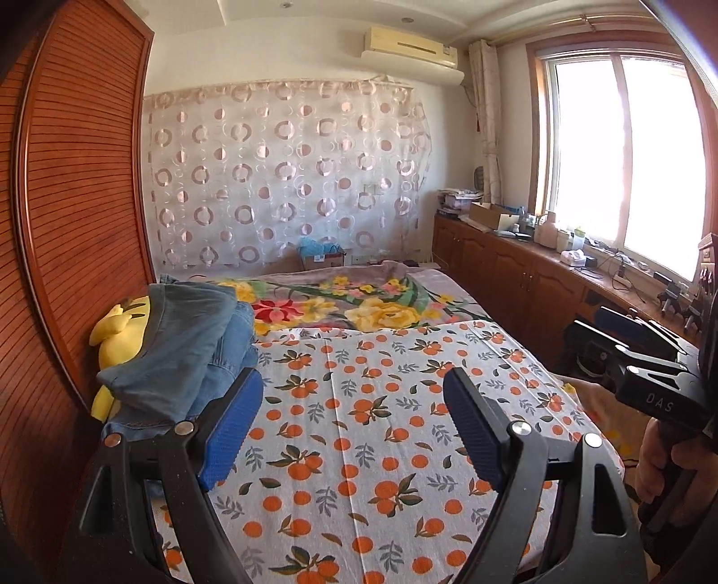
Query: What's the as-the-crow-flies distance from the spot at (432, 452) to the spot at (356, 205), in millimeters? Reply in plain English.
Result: Measured in 3D, the distance from the spot at (432, 452) to the spot at (356, 205) is 2059 millimeters.
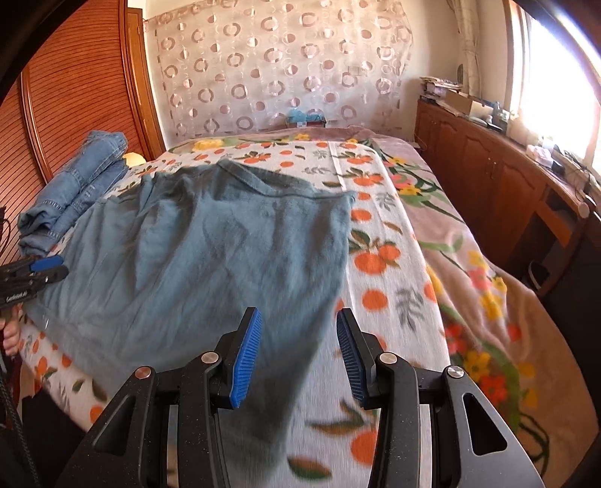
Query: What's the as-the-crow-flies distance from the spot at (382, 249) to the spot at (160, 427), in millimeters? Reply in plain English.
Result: Measured in 3D, the distance from the spot at (382, 249) to the spot at (160, 427) is 200 millimeters.
